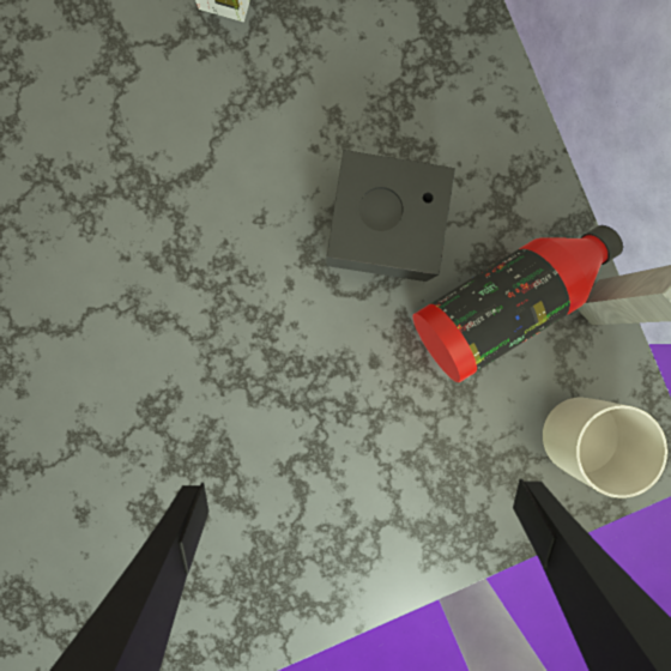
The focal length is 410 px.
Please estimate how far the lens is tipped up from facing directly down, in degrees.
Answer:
1
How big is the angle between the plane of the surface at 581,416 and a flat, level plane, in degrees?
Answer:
90
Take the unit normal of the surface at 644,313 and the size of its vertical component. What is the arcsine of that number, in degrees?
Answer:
0
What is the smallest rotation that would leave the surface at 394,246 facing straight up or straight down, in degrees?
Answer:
0
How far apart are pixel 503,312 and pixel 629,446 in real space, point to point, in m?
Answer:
0.181
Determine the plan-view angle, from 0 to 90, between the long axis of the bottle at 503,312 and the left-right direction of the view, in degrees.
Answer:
32
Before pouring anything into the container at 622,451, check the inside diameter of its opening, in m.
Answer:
0.068
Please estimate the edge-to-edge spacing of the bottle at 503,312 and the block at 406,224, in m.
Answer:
0.017
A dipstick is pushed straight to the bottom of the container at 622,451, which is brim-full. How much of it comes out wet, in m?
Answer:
0.050
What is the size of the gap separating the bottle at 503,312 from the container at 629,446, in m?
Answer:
0.074
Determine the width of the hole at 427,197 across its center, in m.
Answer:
0.009
